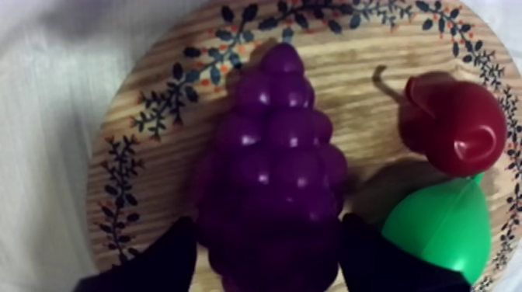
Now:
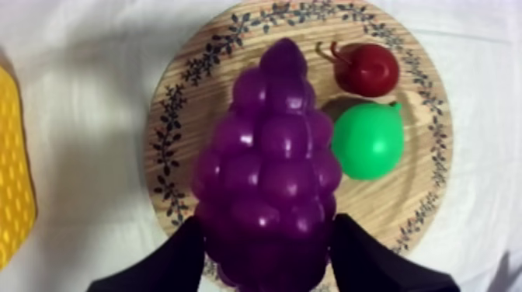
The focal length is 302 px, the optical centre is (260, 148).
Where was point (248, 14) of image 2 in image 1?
[255, 7]
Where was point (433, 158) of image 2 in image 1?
[502, 237]
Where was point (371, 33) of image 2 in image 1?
[463, 57]
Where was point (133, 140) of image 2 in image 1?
[76, 208]
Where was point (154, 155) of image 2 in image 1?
[103, 238]
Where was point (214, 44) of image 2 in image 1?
[186, 65]
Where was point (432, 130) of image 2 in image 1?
[510, 203]
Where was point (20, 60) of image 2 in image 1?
out of view
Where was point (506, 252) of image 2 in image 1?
out of view
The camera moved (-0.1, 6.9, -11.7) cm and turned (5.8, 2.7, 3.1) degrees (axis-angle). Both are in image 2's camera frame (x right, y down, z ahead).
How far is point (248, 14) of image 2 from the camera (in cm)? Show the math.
Same point in image 1: (255, 7)
Lens distortion: too large to triangulate
Estimated depth ~ 25.5 cm
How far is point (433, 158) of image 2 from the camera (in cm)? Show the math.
Same point in image 1: (502, 237)
Lens distortion: too large to triangulate
Estimated depth ~ 29.5 cm
